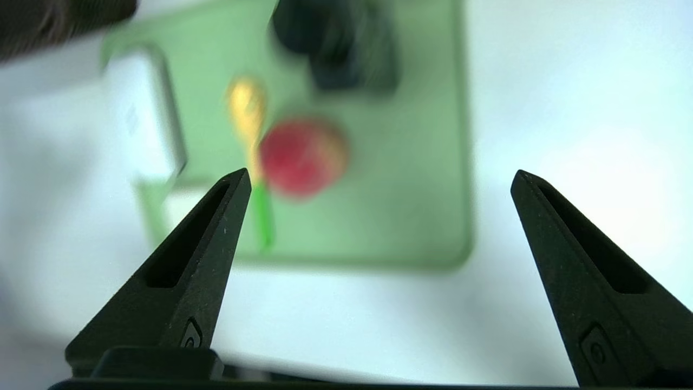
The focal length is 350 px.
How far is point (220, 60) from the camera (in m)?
0.356
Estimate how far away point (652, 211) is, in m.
0.258
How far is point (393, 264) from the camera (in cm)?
34.1
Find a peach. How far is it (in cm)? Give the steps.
Pixel: (304, 150)
Endpoints: (292, 119), (317, 194)
Span in the image = sqrt((317 - 292)^2 + (194 - 119)^2) = 79 px
Physical span ≈ 6.3 cm
Distance = focal length * physical span / span in the image = 350 * 6.3 / 79 = 27.9 cm
